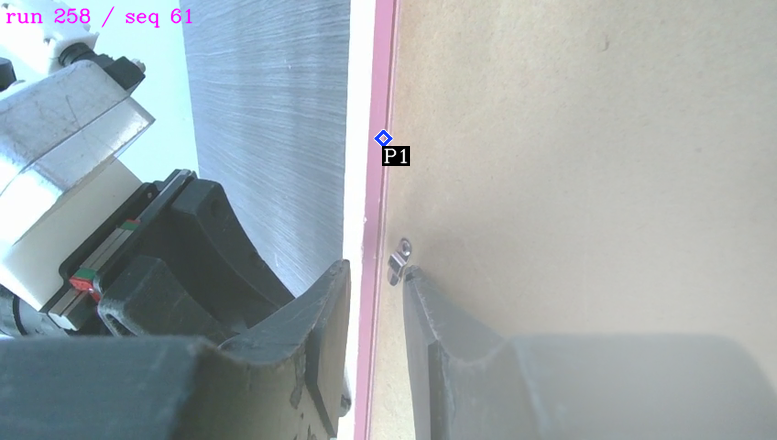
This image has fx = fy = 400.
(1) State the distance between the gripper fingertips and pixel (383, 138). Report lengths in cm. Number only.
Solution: 5.3
